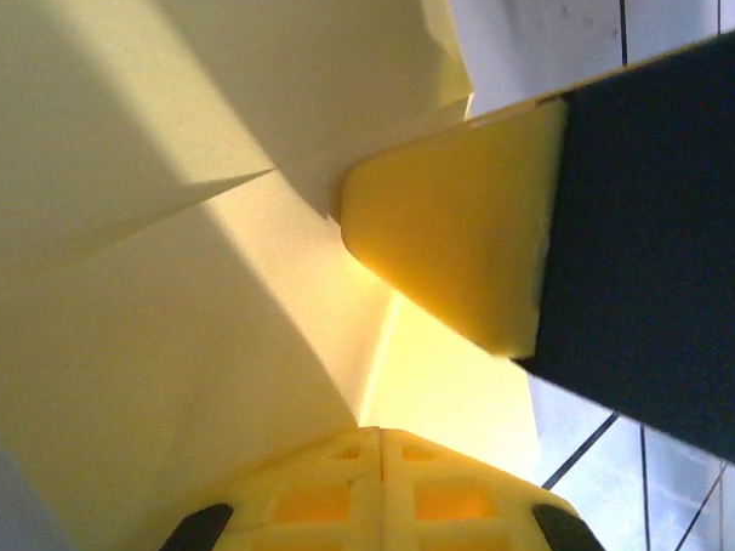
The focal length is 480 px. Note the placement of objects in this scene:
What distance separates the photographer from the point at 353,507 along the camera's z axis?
64mm

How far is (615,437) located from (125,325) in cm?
17.0

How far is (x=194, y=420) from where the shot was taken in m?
0.072

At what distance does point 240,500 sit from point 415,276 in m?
0.040

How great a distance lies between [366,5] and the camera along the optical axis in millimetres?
88

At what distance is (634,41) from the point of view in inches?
6.27

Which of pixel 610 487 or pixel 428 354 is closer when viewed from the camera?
pixel 428 354

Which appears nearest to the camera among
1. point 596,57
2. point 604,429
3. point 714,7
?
point 596,57

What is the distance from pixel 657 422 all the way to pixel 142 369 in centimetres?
6.9

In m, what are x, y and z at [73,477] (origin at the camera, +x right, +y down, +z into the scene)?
(-0.039, 0.027, 0.062)

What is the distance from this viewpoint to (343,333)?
8.9cm

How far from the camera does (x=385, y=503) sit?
0.065m

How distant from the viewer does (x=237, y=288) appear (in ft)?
0.247

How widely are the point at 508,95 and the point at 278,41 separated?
0.063m

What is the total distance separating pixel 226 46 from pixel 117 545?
2.89 inches

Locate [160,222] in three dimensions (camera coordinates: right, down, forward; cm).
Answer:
(-2.9, -0.7, 6.7)

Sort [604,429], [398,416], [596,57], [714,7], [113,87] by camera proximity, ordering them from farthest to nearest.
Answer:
[714,7] → [604,429] → [596,57] → [398,416] → [113,87]

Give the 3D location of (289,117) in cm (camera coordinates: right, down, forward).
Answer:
(-1.3, -2.6, 7.9)

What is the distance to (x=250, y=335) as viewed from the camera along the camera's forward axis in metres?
0.077

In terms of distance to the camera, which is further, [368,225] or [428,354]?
[428,354]

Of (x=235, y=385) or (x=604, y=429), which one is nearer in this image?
(x=235, y=385)

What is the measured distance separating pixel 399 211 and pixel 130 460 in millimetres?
53

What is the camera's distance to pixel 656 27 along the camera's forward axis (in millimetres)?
170
